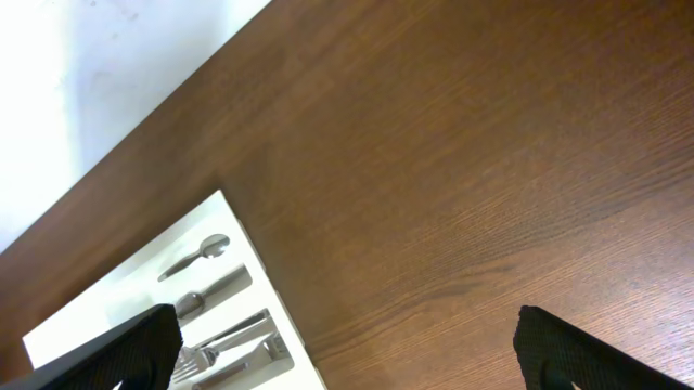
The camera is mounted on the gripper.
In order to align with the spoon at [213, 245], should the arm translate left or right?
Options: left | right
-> left
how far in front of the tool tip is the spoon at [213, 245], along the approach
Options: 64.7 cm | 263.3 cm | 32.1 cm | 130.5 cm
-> 32.1 cm
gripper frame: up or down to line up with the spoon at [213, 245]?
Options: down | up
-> down
